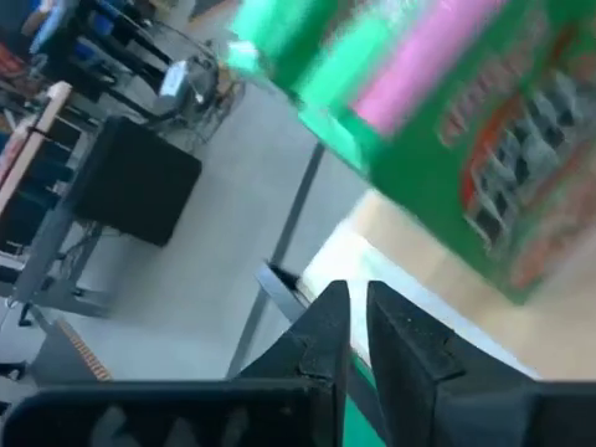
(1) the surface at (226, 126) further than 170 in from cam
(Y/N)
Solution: N.
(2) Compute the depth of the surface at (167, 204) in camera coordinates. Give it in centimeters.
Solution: 235.2
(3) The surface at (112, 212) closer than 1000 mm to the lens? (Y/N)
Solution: N.
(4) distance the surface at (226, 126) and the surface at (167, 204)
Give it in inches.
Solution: 24.2
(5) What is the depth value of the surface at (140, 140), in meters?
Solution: 2.221
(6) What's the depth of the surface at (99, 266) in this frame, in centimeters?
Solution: 299.7
